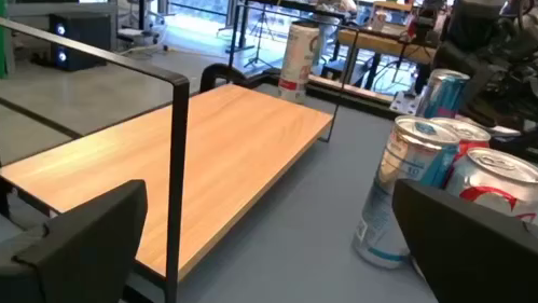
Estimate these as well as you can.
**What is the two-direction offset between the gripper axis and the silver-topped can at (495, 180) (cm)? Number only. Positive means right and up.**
(20, -8)

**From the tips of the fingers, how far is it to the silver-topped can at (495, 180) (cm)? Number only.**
26

